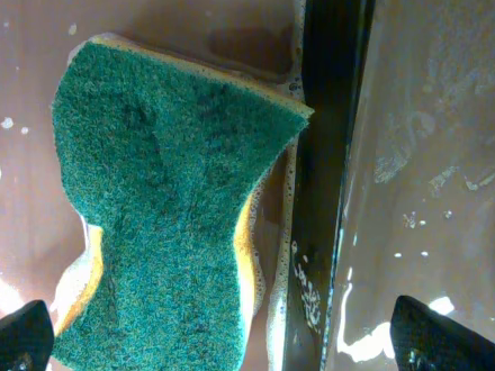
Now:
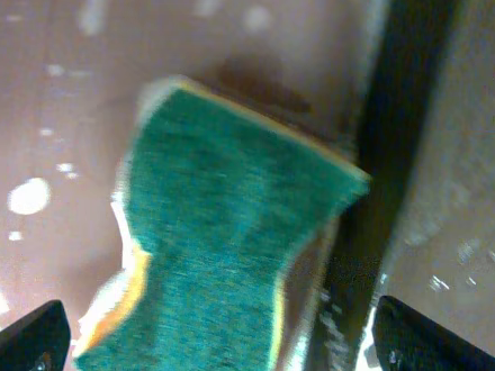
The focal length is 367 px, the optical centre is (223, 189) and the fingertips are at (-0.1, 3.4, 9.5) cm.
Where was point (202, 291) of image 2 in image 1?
[158, 259]
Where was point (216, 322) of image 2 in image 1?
[180, 288]
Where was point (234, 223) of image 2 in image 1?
[177, 180]
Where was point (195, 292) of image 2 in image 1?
[151, 261]
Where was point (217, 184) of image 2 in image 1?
[152, 142]
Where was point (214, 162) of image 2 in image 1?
[144, 118]
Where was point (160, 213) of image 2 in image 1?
[97, 181]
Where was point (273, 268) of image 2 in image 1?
[227, 223]
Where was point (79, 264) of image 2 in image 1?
[45, 245]
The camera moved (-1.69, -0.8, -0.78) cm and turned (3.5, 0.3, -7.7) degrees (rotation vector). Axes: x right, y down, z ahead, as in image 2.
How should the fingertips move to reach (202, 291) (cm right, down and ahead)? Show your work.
In image 1: (158, 259)
Lens distortion: small
Corrected for the turn = (158, 259) rotated by (-3.5, -0.3, 7.7) degrees = (145, 273)
Disparity in x = 145 − 202 = -57 px
Pixels from centre = 145 − 223 = -78 px
Depth = (focal length × move right − pixels from centre × move ahead) ÷ disparity = (367 × (-1.69) − (-78) × (-0.78)) ÷ (-57) = (-620.23 − 60.84) ÷ (-57) = -681.07 ÷ (-57) = 11.9 cm
Right of the camera = (x − centre x) × depth ÷ focal length = (202 − 223) × 11.9 ÷ 367 = -0.7 cm
Down from the camera = (y − centre y) × depth ÷ focal length = (291 − 189) × 11.9 ÷ 367 = 3.3 cm
Offset = (right, down, depth) − fingertips = (-0.7, 3.3, 11.9) − (-0.1, 3.4, 9.5) = (-0.6, -0.1, 2.4) cm
Between the fingers? no
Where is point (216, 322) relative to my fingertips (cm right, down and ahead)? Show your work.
In image 1: (180, 288)
Lens distortion: small
Corrected for the turn = (180, 288) rotated by (-3.5, -0.3, 7.7) degrees = (163, 306)
Disparity in x = 163 − 216 = -53 px
Pixels from centre = 163 − 223 = -60 px
Depth = (focal length × move right − pixels from centre × move ahead) ÷ disparity = (367 × (-1.69) − (-60) × (-0.78)) ÷ (-53) = (-620.23 − 46.8) ÷ (-53) = -667.03 ÷ (-53) = 12.6 cm
Right of the camera = (x − centre x) × depth ÷ focal length = (216 − 223) × 12.6 ÷ 367 = -0.2 cm
Down from the camera = (y − centre y) × depth ÷ focal length = (322 − 189) × 12.6 ÷ 367 = 4.6 cm
Offset = (right, down, depth) − fingertips = (-0.2, 4.6, 12.6) − (-0.1, 3.4, 9.5) = (-0.1, 1.2, 3.1) cm
Between the fingers? no
